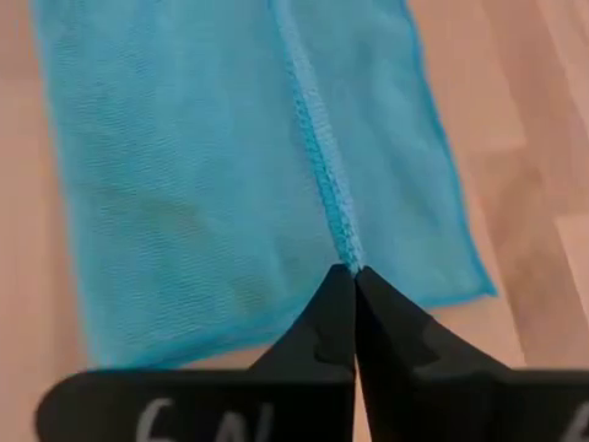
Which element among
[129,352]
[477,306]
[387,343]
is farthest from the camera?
[477,306]

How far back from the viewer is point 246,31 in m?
0.244

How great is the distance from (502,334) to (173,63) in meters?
0.242

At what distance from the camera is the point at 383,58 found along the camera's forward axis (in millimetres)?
255

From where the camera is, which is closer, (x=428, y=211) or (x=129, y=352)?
(x=129, y=352)

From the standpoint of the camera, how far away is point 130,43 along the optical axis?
0.231 metres

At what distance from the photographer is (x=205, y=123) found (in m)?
0.225

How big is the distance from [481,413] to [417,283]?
0.633ft

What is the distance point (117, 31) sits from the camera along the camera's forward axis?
231 millimetres

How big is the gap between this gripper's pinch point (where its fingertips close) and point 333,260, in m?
0.108

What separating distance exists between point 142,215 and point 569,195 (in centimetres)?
26.0

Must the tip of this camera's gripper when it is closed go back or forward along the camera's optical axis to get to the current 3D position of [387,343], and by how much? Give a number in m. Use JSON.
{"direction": "back", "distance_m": 0.041}

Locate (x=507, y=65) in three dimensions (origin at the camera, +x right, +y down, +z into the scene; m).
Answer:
(0.148, -0.108, 0.270)

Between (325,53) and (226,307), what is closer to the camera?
(226,307)

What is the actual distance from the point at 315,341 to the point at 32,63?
0.235 m

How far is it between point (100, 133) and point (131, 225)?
0.054 meters

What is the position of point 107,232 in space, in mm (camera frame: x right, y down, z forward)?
(-93, 6, 203)

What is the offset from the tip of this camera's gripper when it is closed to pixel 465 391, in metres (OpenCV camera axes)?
(0.001, -0.002, -0.071)

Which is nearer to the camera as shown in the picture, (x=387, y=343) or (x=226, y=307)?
(x=387, y=343)

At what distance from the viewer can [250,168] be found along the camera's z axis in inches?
8.76

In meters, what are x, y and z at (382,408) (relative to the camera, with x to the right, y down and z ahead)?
(0.015, 0.032, 0.067)

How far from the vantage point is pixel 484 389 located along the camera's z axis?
0.114 ft

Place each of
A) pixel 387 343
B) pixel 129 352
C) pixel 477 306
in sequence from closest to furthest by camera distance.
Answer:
pixel 387 343 → pixel 129 352 → pixel 477 306

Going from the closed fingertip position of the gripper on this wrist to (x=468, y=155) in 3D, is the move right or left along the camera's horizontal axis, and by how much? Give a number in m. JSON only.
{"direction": "right", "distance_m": 0.094}

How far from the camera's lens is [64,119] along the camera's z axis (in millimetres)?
214

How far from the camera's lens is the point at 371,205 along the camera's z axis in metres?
0.228

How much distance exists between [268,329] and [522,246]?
0.160 m
